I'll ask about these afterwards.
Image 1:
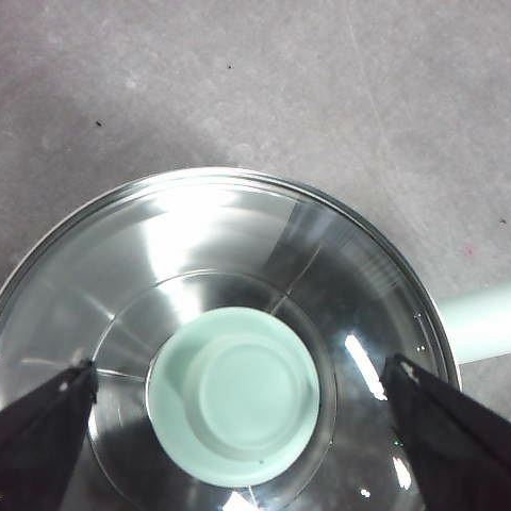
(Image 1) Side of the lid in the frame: left.
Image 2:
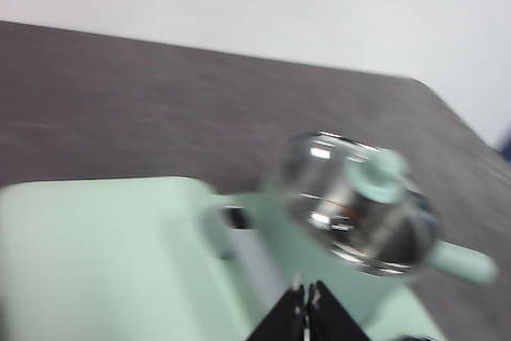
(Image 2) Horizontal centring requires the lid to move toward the left.
